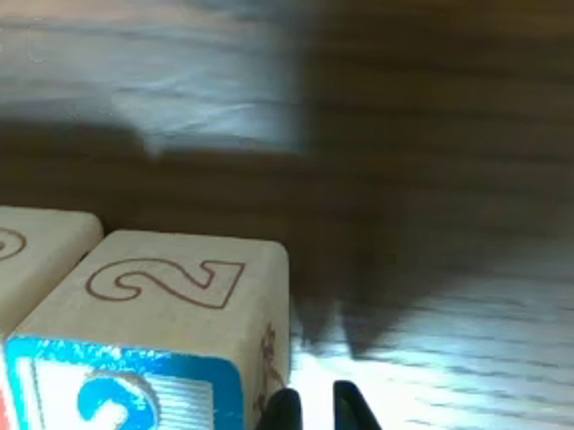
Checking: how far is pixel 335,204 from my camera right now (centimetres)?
9.6
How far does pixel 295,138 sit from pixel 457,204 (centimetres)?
2.5
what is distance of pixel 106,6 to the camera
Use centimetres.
9.0
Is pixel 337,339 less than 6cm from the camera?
no
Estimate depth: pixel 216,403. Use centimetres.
8.0
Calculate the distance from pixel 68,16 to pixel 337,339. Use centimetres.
6.4
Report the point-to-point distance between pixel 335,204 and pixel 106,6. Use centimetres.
4.3
